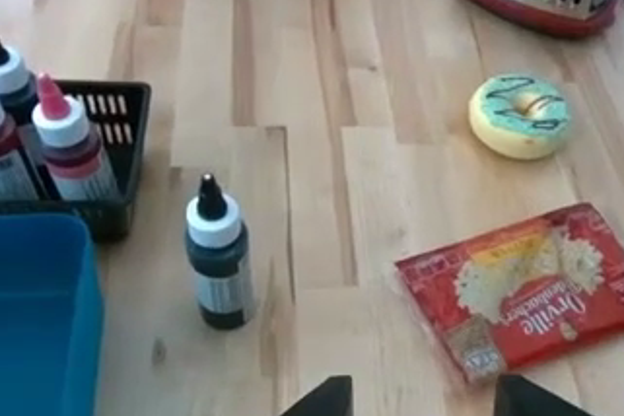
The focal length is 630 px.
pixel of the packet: [533, 296]
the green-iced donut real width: 0.080 m
